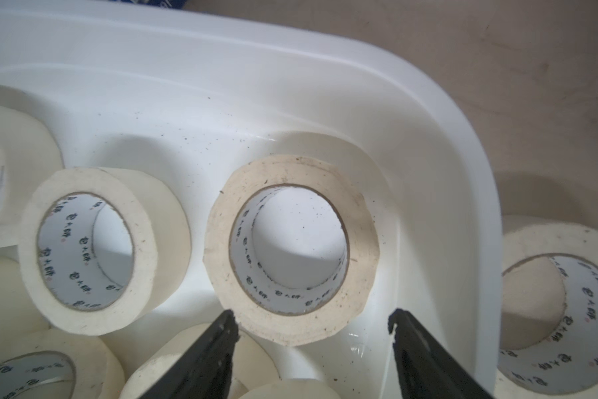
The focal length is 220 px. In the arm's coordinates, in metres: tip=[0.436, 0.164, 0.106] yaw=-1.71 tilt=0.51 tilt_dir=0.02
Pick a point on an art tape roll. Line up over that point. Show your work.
Art tape roll: at (105, 248)
Going straight down, the gripper lands at: (326, 270)
Error right in the image ≈ -0.200 m
Error up in the image ≈ 0.011 m
Image right, in the arm's axes = (cos(yaw), sin(yaw)) = (cos(-1.71), sin(-1.71)) = (-0.139, -0.990)
Image up, in the arm's axes = (-sin(yaw), cos(yaw)) = (0.990, -0.139)
Move = error right * image right + error up * image up = -0.200 * (-0.139, -0.990) + 0.011 * (0.990, -0.139) = (0.039, 0.196) m
New position = tip + move = (0.436, 0.164) + (0.039, 0.196) = (0.475, 0.360) m
Distance to move = sqrt(0.039^2 + 0.196^2) = 0.200 m
Already lined up (within 0.02 m)? 0.200 >= 0.02, so no
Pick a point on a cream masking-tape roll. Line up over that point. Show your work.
Cream masking-tape roll: at (52, 361)
Going straight down, the gripper lands at: (326, 270)
Error right in the image ≈ -0.215 m
Error up in the image ≈ -0.066 m
Image right, in the arm's axes = (cos(yaw), sin(yaw)) = (cos(-1.71), sin(-1.71)) = (-0.139, -0.990)
Image up, in the arm's axes = (-sin(yaw), cos(yaw)) = (0.990, -0.139)
Move = error right * image right + error up * image up = -0.215 * (-0.139, -0.990) + (-0.066) * (0.990, -0.139) = (-0.035, 0.222) m
New position = tip + move = (0.436, 0.164) + (-0.035, 0.222) = (0.401, 0.386) m
Distance to move = sqrt((-0.035)^2 + 0.222^2) = 0.225 m
Already lined up (within 0.02 m)? 0.225 >= 0.02, so no
